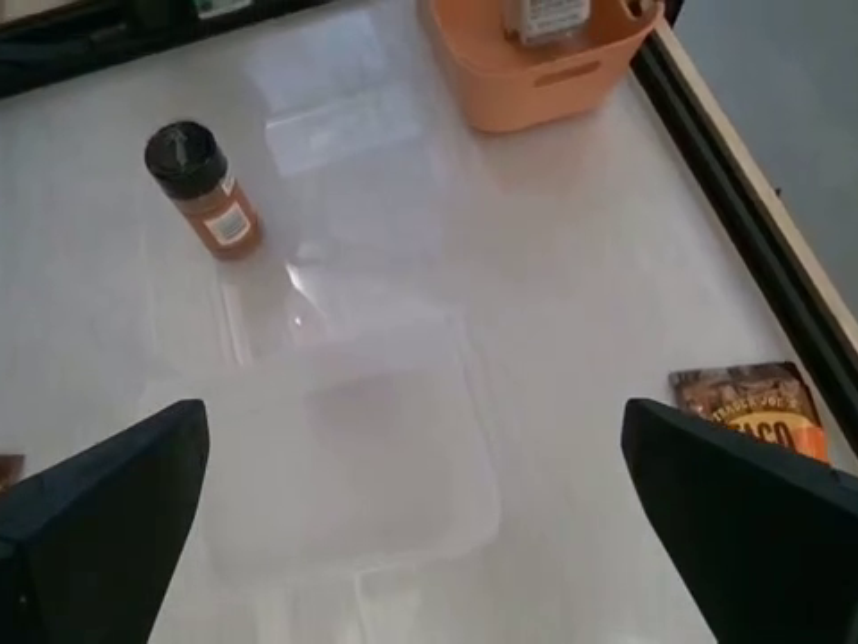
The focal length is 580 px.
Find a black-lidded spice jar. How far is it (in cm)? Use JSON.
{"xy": [186, 161], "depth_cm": 34.6}
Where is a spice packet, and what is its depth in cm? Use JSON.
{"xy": [755, 396], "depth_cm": 35.4}
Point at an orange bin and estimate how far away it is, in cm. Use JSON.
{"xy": [521, 86], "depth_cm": 38.9}
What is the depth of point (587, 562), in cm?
33.8
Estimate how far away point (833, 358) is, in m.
0.35
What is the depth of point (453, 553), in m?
0.35
